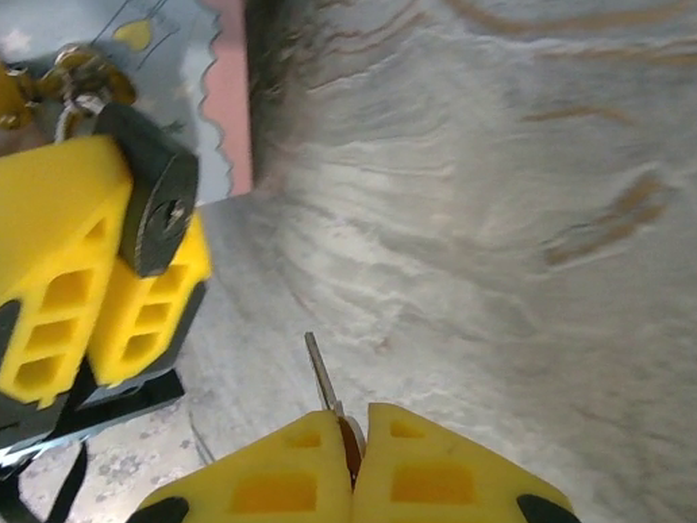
Give me the depth of the padlock located at (156,191).
Answer: Approximately 4.4 inches.
Answer this for the image: the surface at (376,362) closer to the camera than the surface at (135,138)? True or false?
Answer: False.
I want to know how far the surface at (380,300) is from the camera.
Answer: Approximately 5.5 inches.
I'd like the distance from the camera to the surface at (465,404).
Answer: Approximately 4.5 inches.
the depth at the surface at (608,231)?
Answer: Approximately 2.9 inches.
